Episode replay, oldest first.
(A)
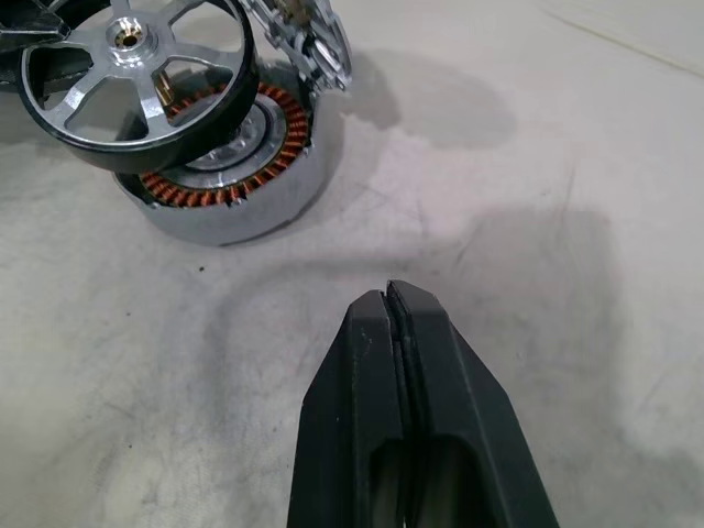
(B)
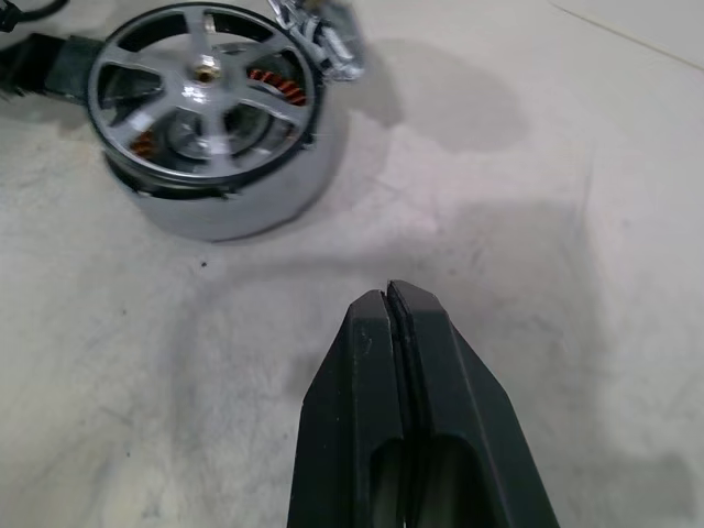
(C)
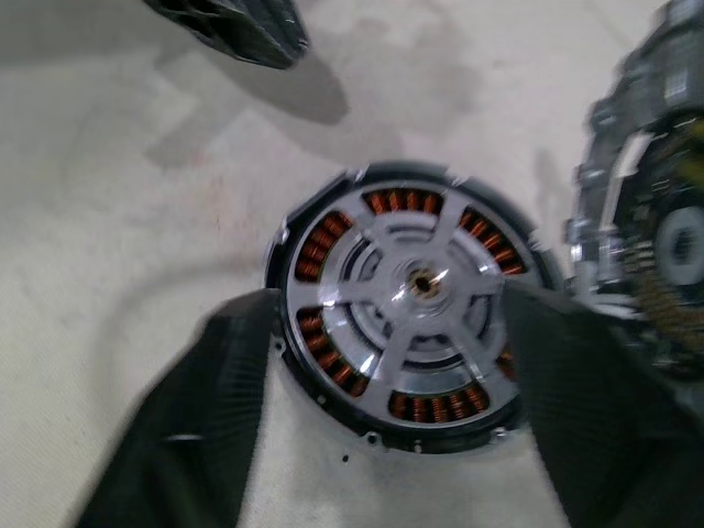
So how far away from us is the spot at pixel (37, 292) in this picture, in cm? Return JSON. {"estimate_cm": 13.8}
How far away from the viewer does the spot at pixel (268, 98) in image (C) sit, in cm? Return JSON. {"estimate_cm": 18.8}
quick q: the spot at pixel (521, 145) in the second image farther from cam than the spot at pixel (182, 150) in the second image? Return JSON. {"estimate": true}
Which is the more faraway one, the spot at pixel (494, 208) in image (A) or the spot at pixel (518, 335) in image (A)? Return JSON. {"estimate": "spot at pixel (494, 208) in image (A)"}
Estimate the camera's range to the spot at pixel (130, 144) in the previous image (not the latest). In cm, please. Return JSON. {"estimate_cm": 15.2}
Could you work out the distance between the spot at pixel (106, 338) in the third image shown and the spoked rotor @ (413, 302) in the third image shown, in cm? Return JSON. {"estimate_cm": 9.6}
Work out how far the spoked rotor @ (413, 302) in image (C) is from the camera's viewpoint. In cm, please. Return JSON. {"estimate_cm": 13.6}
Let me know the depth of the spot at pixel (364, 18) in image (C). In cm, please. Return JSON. {"estimate_cm": 21.8}
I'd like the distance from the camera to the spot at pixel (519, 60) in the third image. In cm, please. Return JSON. {"estimate_cm": 22.0}
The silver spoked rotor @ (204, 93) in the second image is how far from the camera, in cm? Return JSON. {"estimate_cm": 15.6}
